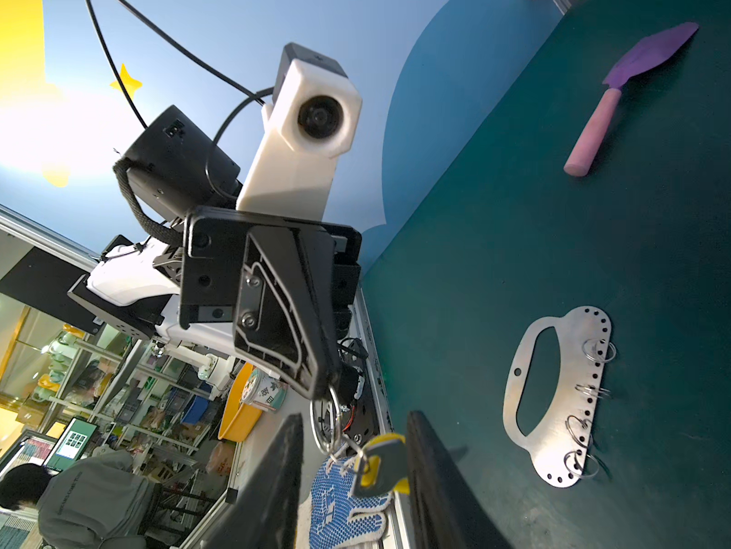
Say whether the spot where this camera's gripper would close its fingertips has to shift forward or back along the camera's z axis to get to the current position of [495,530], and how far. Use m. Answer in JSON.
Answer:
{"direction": "back", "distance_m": 0.031}

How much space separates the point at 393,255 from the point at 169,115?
1.809 ft

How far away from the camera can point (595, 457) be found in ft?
0.856

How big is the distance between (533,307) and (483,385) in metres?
0.101

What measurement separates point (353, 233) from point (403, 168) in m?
0.578

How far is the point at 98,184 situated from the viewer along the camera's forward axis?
0.628 metres

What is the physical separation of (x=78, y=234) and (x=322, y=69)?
0.837 meters

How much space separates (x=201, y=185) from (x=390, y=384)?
0.403m

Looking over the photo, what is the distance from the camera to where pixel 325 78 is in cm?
12.2

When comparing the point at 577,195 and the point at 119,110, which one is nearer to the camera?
the point at 577,195

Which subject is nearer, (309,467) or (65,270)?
(309,467)

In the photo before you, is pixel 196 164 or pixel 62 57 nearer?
pixel 196 164

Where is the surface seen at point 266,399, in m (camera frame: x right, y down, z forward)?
(-0.253, 0.293, 0.793)

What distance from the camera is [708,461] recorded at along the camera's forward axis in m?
0.215

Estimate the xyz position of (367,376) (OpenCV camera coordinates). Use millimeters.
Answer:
(2, 164, 552)

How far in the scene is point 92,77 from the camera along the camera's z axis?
1.773ft

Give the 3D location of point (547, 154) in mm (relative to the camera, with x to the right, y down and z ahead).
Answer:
(264, -165, 452)

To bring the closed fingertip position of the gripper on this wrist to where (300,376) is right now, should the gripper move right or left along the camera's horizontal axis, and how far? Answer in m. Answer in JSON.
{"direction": "left", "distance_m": 0.020}

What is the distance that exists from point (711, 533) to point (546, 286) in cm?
20.4

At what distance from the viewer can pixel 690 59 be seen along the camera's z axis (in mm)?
337

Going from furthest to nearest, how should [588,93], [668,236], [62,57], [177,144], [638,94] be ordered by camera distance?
[62,57] > [588,93] > [638,94] > [668,236] > [177,144]

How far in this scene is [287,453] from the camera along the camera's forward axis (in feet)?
0.248

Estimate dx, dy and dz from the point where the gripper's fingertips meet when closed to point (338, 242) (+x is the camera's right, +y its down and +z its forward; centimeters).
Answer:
(-1.0, -6.1, 7.4)

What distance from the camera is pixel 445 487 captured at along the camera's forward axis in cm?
7.2

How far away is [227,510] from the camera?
75.5 centimetres

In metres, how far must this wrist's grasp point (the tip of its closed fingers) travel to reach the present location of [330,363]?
0.021

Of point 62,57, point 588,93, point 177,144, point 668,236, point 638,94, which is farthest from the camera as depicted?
point 62,57
